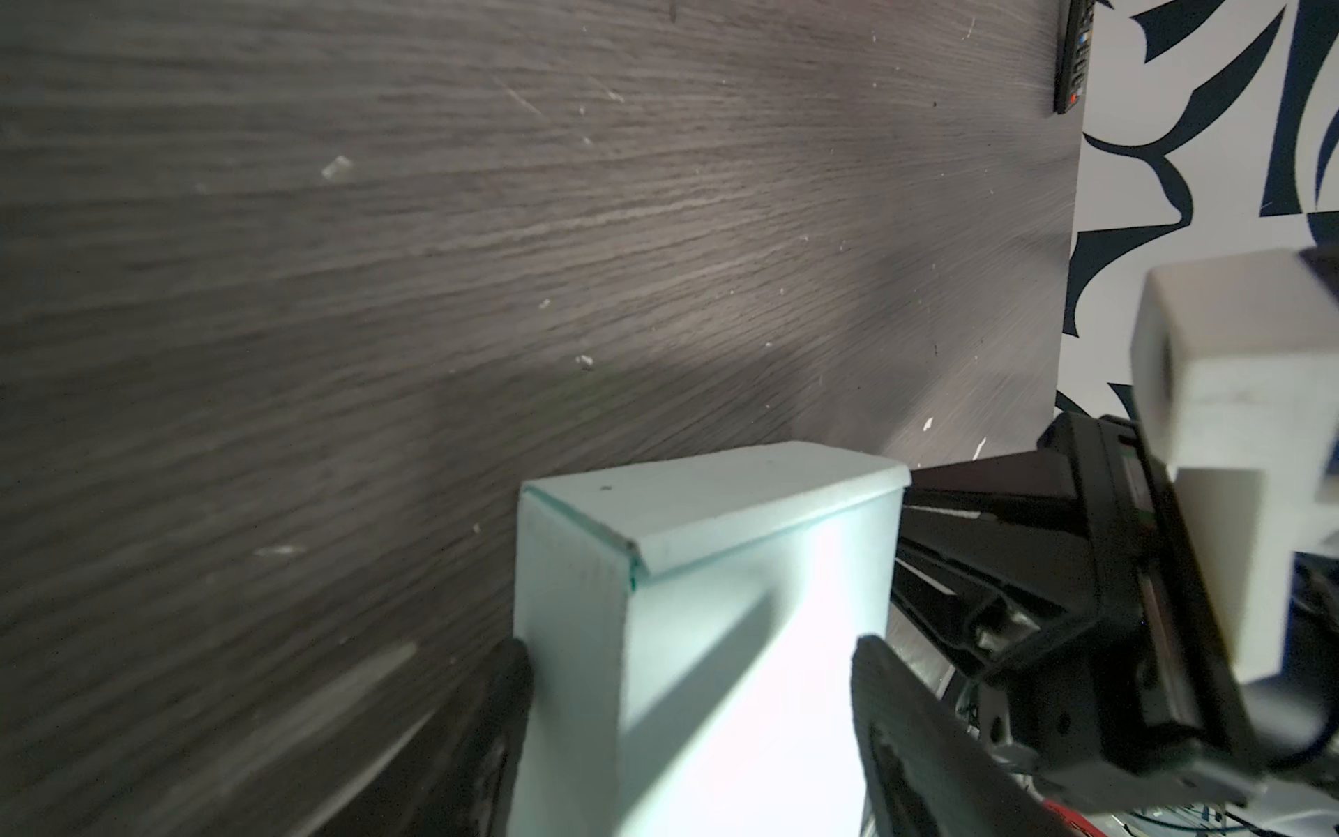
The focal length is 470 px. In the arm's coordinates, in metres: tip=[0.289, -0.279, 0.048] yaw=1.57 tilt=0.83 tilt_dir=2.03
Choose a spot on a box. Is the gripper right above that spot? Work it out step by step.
Box: pixel (724, 651)
Where the gripper would land: (682, 667)
Error right in the image ≈ 0.001 m
Error up in the image ≈ 0.009 m
Image right, in the arm's axes = (cos(yaw), sin(yaw)) = (cos(1.57), sin(1.57)) = (0.001, 1.000)
Image up, in the arm's axes = (-sin(yaw), cos(yaw)) = (-1.000, 0.001)
Move = error right × image right + error up × image up = 0.001 × (0.001, 1.000) + 0.009 × (-1.000, 0.001) = (-0.009, 0.001) m
New position = tip + move = (0.289, -0.279) + (-0.009, 0.001) = (0.280, -0.278) m
Length of the move = √((-0.009)² + 0.001²) = 0.009 m
Lined up (within 0.02 m)? 0.009 < 0.02, so yes
